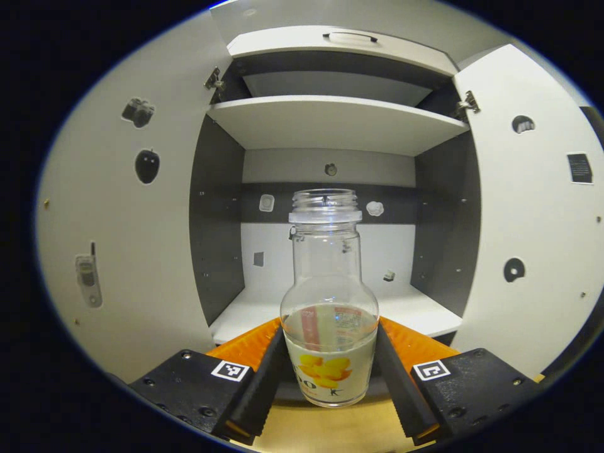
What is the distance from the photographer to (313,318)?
0.10 metres

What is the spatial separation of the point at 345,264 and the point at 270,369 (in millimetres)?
81

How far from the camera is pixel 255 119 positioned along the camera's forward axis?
0.33 m

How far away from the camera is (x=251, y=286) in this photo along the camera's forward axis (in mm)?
529

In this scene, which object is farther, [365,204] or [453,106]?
[365,204]

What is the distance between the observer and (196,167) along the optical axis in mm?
286

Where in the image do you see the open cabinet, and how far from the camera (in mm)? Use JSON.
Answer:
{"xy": [332, 126], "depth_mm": 360}

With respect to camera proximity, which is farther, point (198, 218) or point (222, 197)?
point (222, 197)

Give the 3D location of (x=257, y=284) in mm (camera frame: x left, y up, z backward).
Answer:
(128, -181, -528)

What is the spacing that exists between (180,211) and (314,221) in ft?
0.70

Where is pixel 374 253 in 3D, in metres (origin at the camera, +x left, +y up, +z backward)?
(-0.193, -0.082, -0.507)

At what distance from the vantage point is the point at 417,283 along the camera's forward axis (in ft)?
1.52

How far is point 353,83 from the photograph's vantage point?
1.201 feet

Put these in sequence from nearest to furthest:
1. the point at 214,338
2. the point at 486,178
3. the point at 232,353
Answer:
the point at 232,353 → the point at 486,178 → the point at 214,338

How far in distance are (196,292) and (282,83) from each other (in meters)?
0.54

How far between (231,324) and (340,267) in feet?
1.09

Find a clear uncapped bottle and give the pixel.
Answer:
[329, 352]

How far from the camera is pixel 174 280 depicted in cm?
21.0

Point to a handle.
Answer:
[351, 37]

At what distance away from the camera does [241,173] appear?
20.26 inches
